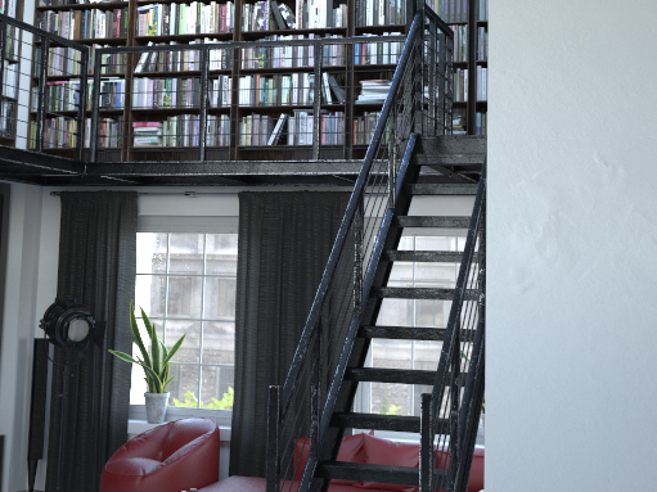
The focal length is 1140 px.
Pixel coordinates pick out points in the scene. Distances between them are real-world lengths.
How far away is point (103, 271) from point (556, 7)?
6.10 metres

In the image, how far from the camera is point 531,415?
344 cm

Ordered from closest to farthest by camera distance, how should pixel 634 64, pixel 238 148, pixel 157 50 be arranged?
pixel 634 64 < pixel 157 50 < pixel 238 148

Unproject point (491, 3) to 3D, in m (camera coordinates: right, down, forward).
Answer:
(0.51, -0.76, 3.52)

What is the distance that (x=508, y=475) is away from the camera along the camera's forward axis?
136 inches

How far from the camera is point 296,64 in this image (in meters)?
8.37

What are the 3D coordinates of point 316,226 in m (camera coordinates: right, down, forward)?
(-0.09, -0.15, 8.45)

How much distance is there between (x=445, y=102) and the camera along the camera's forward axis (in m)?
7.97

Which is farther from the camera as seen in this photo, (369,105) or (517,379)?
(369,105)

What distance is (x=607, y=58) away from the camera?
3.40 m

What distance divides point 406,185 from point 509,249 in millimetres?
2410

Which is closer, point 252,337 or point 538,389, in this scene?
point 538,389

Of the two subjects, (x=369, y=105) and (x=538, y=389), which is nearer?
(x=538, y=389)

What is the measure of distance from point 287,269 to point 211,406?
128 centimetres

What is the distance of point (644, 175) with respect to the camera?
11.0 ft

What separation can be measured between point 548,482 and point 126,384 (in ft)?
19.4

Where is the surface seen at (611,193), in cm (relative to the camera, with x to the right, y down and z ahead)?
(84, -16, 339)

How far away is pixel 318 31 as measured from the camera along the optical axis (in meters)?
8.37

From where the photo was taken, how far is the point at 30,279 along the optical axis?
9.17 meters

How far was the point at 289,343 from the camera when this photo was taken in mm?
8450

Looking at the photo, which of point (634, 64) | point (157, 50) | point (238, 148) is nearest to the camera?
point (634, 64)

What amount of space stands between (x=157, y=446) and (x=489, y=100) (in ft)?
18.2

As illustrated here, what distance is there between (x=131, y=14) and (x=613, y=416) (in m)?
6.38
